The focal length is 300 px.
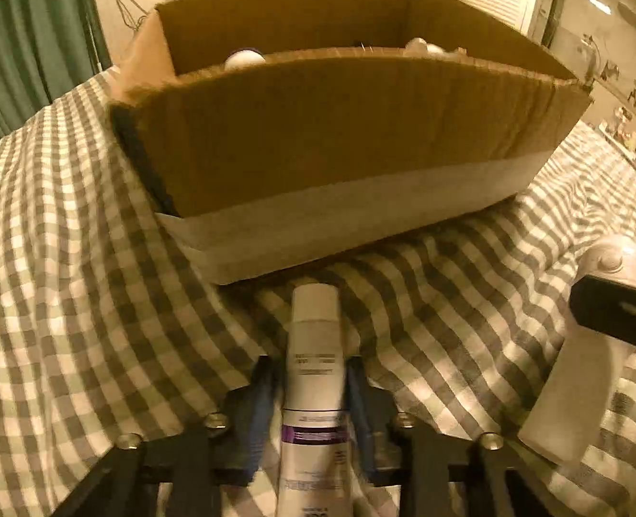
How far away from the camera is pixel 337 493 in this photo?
0.274ft

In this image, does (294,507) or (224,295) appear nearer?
(294,507)

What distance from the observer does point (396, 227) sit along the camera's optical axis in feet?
0.432

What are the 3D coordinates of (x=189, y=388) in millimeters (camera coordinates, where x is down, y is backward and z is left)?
(55, -109, 55)

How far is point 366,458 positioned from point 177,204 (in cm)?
8.8

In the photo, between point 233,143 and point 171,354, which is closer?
point 233,143

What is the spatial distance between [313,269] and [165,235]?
0.084 m

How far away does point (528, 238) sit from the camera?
0.501 feet

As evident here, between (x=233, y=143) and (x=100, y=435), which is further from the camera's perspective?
(x=100, y=435)

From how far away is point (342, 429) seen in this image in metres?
0.097

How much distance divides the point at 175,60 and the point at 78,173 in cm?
11.4

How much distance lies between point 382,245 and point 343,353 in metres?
0.064

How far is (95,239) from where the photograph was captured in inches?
5.46

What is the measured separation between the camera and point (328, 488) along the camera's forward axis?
8.4cm

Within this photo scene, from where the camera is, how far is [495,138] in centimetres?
9.6

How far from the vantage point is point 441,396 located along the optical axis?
0.118m

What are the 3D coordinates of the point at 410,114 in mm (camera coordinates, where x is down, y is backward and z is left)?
(-42, -74, -26)

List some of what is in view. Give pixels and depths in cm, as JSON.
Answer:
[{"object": "white tube", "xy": [315, 385], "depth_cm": 10.3}]
